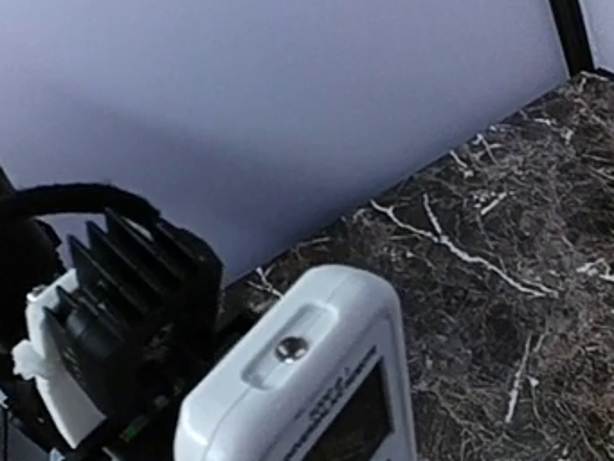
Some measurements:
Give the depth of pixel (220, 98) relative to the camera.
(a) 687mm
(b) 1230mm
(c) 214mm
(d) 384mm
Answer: (a) 687mm
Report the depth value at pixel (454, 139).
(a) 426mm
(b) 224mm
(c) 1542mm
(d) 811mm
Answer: (d) 811mm
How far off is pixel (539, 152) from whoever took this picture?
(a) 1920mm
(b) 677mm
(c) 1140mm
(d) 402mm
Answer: (b) 677mm
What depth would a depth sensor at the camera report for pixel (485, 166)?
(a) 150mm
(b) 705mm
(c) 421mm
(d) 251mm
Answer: (b) 705mm
